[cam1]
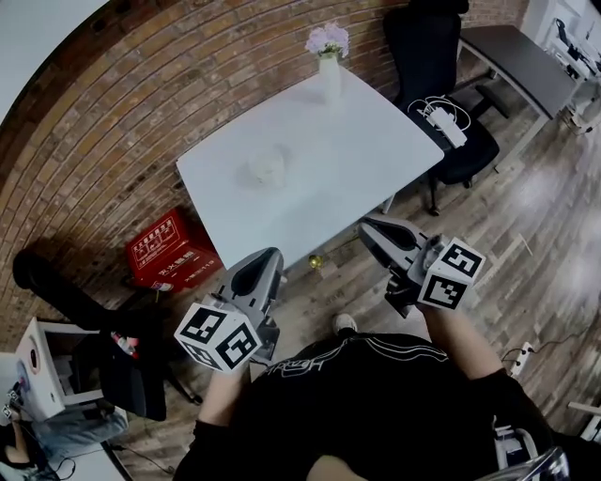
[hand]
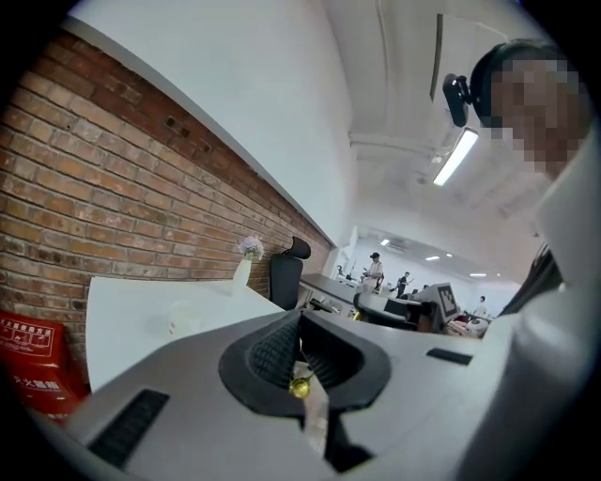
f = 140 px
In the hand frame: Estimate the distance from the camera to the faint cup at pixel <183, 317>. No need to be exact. ~0.4 meters
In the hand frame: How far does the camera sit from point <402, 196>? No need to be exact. ~2.9 meters
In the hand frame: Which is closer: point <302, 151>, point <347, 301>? point <302, 151>
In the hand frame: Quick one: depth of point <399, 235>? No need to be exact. ~2.9 meters
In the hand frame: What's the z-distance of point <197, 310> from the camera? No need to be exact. ~0.4 meters
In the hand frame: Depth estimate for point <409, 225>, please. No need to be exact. ~2.9 meters
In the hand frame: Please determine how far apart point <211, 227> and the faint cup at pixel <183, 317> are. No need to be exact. ~0.4 meters
